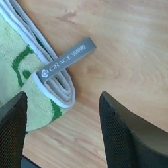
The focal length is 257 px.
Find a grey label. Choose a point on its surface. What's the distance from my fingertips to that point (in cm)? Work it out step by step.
Where the fingertips would meet: at (63, 98), depth ≈ 14.9 cm
Grey label: at (65, 62), depth ≈ 23.2 cm
Forward = object depth - fingertip depth = 23.2 - 14.9 = 8.3 cm
Right of the fingertips ≈ 0.1 cm
Down from the fingertips ≈ -2.1 cm
Distance = √(forward² + right² + down²) = √(8.3² + 0.1² + (-2.1)²) = 8.6 cm
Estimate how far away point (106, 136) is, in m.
0.123
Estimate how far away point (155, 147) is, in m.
0.070
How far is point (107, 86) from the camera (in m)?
0.231
